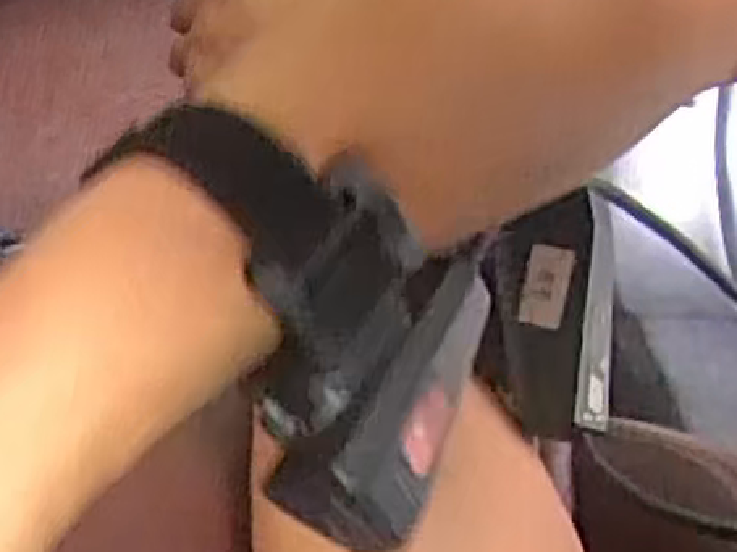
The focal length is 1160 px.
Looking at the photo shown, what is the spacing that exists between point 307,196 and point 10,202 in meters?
0.78

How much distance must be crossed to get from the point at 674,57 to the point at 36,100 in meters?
0.79

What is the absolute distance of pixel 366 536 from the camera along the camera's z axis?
270 mm

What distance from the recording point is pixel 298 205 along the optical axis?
23.5 centimetres

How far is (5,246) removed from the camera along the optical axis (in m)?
0.81

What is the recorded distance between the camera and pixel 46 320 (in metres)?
0.21

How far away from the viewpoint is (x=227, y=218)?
227 millimetres

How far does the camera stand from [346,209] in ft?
0.78

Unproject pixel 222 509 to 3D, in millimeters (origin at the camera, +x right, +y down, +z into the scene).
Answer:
(-44, 68, 344)

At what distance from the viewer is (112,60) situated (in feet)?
3.12

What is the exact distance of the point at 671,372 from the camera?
2.448ft

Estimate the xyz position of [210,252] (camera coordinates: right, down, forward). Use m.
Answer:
(-0.031, -0.004, 0.223)

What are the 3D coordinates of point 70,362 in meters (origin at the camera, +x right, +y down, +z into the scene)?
(-0.054, 0.016, 0.204)

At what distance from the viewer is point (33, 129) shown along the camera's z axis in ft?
3.28
